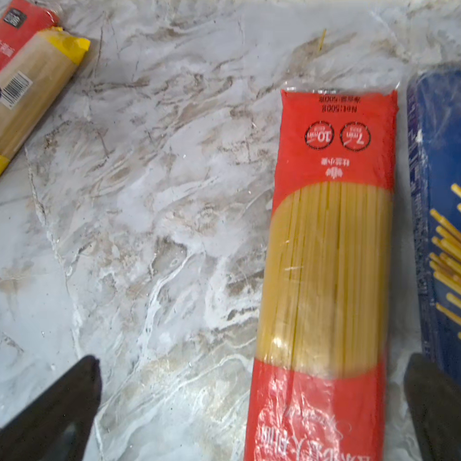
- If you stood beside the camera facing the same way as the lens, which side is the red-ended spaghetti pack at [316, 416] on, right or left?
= right
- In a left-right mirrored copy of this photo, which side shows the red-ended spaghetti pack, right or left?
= left
